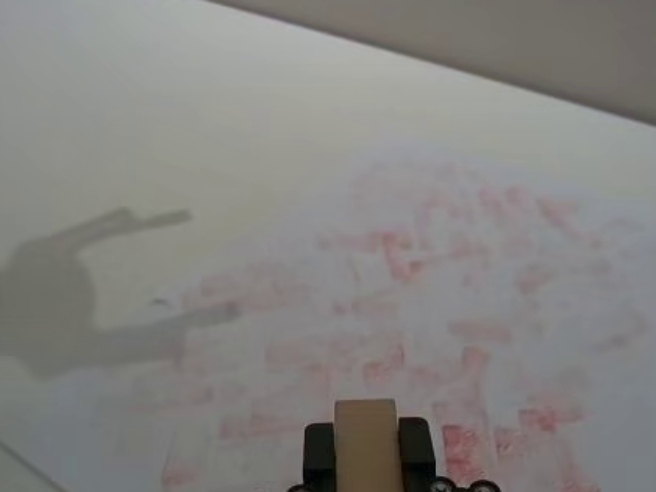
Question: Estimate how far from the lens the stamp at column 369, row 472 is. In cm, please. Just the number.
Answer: 15.2

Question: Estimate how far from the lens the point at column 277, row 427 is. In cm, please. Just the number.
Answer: 22.1

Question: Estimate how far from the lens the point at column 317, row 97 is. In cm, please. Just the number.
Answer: 45.5

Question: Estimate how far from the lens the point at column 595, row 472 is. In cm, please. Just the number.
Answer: 20.8

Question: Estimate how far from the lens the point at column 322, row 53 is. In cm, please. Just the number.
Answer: 53.6

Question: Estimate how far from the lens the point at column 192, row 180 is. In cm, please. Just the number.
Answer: 35.5

